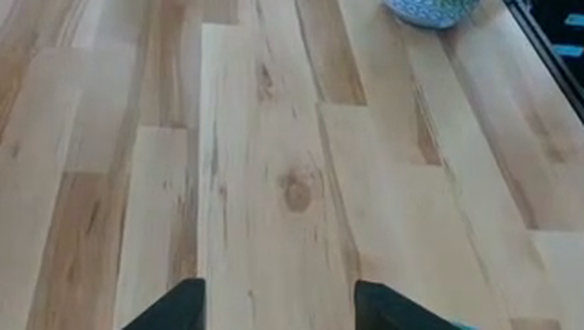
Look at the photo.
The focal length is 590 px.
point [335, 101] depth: 0.48 m
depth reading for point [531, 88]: 0.54 m
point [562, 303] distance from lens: 0.37 m
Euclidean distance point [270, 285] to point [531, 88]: 0.33 m
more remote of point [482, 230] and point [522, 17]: point [522, 17]
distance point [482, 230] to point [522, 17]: 0.32 m
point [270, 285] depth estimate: 0.34 m
